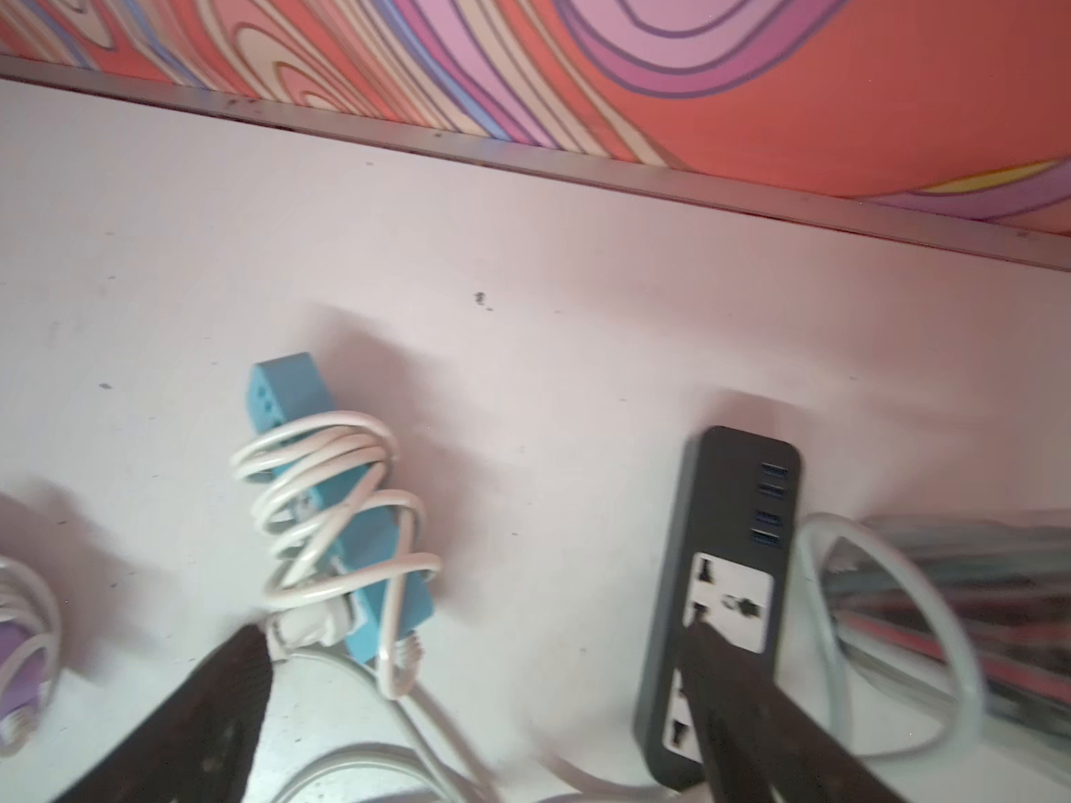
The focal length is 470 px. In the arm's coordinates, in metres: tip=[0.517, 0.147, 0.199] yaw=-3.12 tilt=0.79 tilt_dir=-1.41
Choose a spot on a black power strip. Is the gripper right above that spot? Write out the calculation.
Black power strip: at (727, 552)
Going straight down, the gripper lands at: (519, 585)
Error right in the picture ≈ 0.106 m
Error up in the picture ≈ 0.018 m
Picture right, in the arm's axes = (cos(yaw), sin(yaw)) = (cos(-3.12), sin(-3.12)) = (-1.000, -0.022)
Picture up, in the arm's axes = (-sin(yaw), cos(yaw)) = (0.022, -1.000)
Move = error right * picture right + error up * picture up = 0.106 * (-1.000, -0.022) + 0.018 * (0.022, -1.000) = (-0.106, -0.020) m
New position = tip + move = (0.517, 0.147) + (-0.106, -0.020) = (0.411, 0.127) m
Length of the move = sqrt((-0.106)^2 + (-0.020)^2) = 0.108 m
Lined up (within 0.02 m)? 0.108 >= 0.02, so no
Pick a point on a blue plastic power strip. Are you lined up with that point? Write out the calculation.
Blue plastic power strip: at (287, 390)
Going straight down, the gripper lands at: (519, 585)
Error right in the picture ≈ -0.123 m
Error up in the picture ≈ 0.096 m
Picture right, in the arm's axes = (cos(yaw), sin(yaw)) = (cos(-3.12), sin(-3.12)) = (-1.000, -0.022)
Picture up, in the arm's axes = (-sin(yaw), cos(yaw)) = (0.022, -1.000)
Move = error right * picture right + error up * picture up = -0.123 * (-1.000, -0.022) + 0.096 * (0.022, -1.000) = (0.125, -0.093) m
New position = tip + move = (0.517, 0.147) + (0.125, -0.093) = (0.642, 0.054) m
Length of the move = sqrt(0.125^2 + (-0.093)^2) = 0.156 m
Lined up (within 0.02 m)? 0.156 >= 0.02, so no
